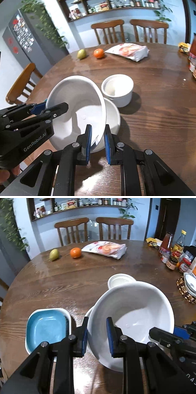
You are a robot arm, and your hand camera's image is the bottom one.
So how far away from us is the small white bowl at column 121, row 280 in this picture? 26.9 centimetres
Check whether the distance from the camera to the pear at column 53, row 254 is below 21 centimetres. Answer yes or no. no
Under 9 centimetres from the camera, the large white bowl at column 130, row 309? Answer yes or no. no
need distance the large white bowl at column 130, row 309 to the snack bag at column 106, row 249 35.4 centimetres
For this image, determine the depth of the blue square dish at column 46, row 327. 22.3 centimetres
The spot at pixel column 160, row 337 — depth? 9.2 centimetres
